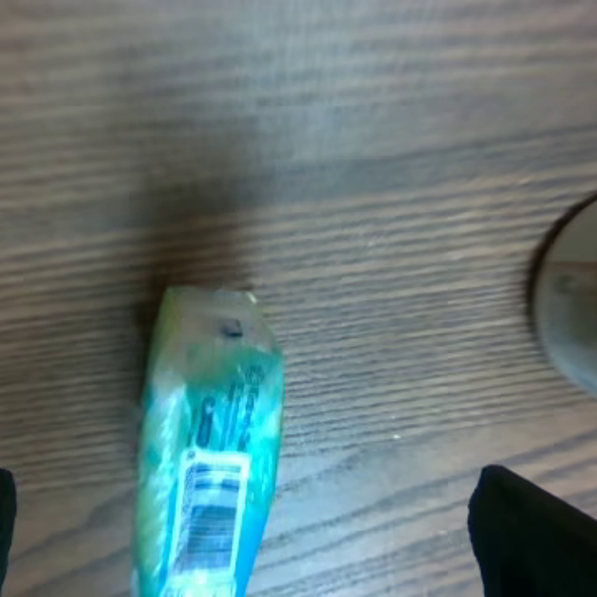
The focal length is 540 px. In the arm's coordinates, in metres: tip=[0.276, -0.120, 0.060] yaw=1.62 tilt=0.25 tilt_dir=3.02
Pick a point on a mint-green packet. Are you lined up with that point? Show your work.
Mint-green packet: at (214, 365)
Spot straight below the gripper: (229, 439)
Error right in the picture ≈ -0.002 m
Error up in the picture ≈ 0.016 m
Picture right, in the arm's axes = (cos(yaw), sin(yaw)) = (cos(1.62), sin(1.62)) = (-0.049, 0.999)
Picture up, in the arm's axes = (-sin(yaw), cos(yaw)) = (-0.999, -0.049)
Move = error right · picture right + error up · picture up = -0.002 · (-0.049, 0.999) + 0.016 · (-0.999, -0.049) = (-0.016, -0.003) m
Goal = tip + move = (0.276, -0.120) + (-0.016, -0.003) = (0.260, -0.123) m
Distance to move = √((-0.016)² + (-0.003)²) = 0.016 m
Lined up (within 0.02 m)? 0.016 < 0.02, so yes
